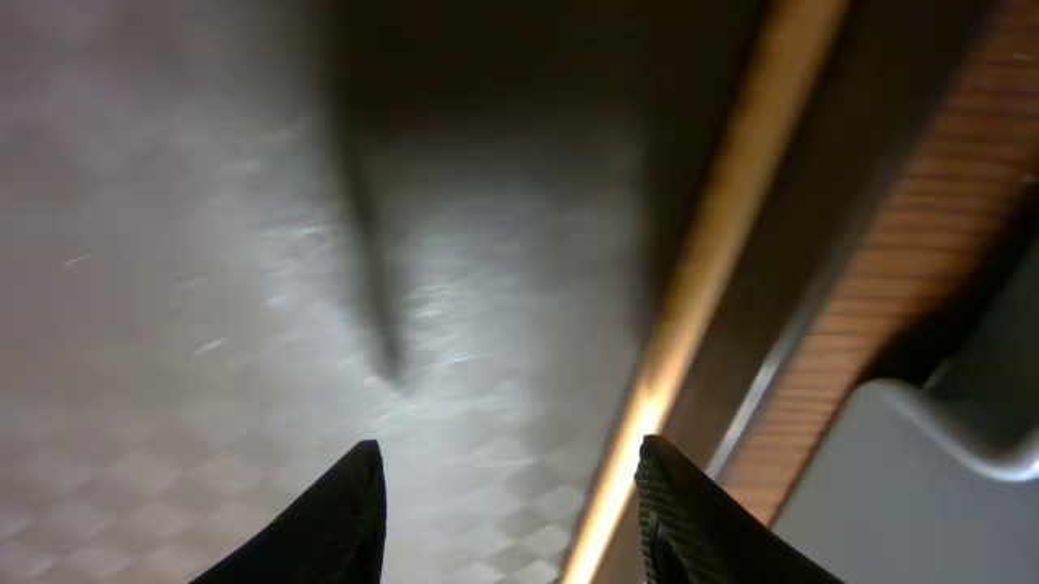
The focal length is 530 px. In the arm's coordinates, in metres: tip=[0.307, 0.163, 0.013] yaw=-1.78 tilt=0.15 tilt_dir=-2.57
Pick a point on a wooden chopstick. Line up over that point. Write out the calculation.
Wooden chopstick: at (713, 278)
Where the gripper would land: (503, 398)
Error right in the image ≈ 0.041 m
Error up in the image ≈ 0.028 m
Image right, in the arm's axes = (cos(yaw), sin(yaw)) = (cos(-1.78), sin(-1.78)) = (-0.208, -0.978)
Image up, in the arm's axes = (-sin(yaw), cos(yaw)) = (0.978, -0.208)
Move = error right × image right + error up × image up = 0.041 × (-0.208, -0.978) + 0.028 × (0.978, -0.208) = (0.019, -0.046) m
Goal = tip + move = (0.307, 0.163) + (0.019, -0.046) = (0.326, 0.117) m
Length of the move = √(0.019² + (-0.046)²) = 0.050 m
Lined up to begin with (within 0.02 m)? 0.050 ≥ 0.02, so no
